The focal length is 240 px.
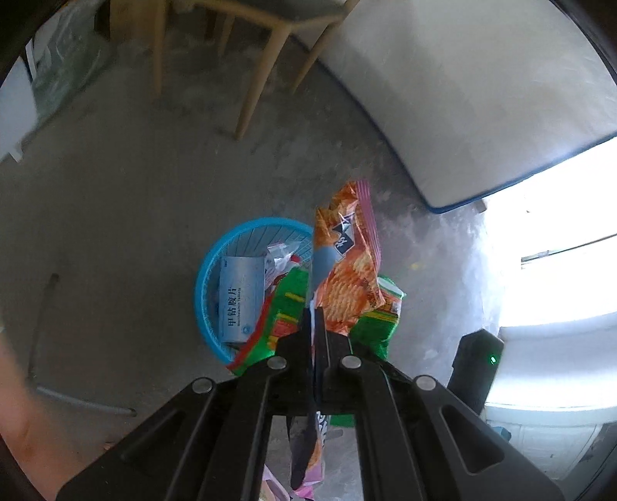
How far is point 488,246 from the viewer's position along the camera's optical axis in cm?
121.3

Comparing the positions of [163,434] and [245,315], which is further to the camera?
[245,315]

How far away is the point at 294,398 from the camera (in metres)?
0.067

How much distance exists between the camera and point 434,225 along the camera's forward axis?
919 mm

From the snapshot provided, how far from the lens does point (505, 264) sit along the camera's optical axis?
1.355 metres

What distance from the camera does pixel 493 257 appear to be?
1.222 m

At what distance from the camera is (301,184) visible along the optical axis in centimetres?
64.9

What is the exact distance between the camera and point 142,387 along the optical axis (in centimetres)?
37.1

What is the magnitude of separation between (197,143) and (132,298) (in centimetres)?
42.5

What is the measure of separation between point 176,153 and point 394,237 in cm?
72.9

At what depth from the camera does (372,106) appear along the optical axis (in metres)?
0.798

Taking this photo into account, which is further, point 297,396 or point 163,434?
point 297,396

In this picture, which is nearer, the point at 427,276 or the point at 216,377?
the point at 216,377

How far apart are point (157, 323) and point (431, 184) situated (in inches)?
40.11

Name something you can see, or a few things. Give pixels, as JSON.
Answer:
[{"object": "orange snack bag", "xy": [347, 265]}]

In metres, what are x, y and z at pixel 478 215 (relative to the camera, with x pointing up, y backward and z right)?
(0.273, -1.211, 1.094)

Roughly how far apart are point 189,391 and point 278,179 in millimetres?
618

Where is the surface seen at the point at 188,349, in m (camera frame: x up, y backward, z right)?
(-0.199, -0.443, -0.259)
